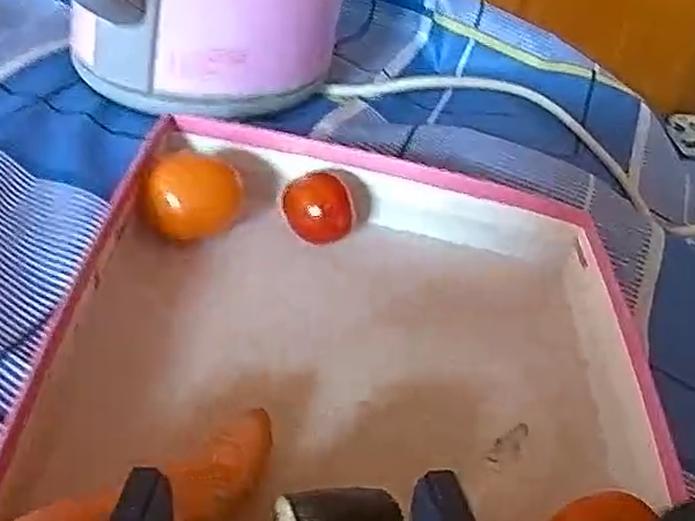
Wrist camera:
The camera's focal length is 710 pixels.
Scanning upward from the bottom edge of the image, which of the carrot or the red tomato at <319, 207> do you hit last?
The red tomato
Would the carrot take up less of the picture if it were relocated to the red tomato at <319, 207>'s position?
Yes
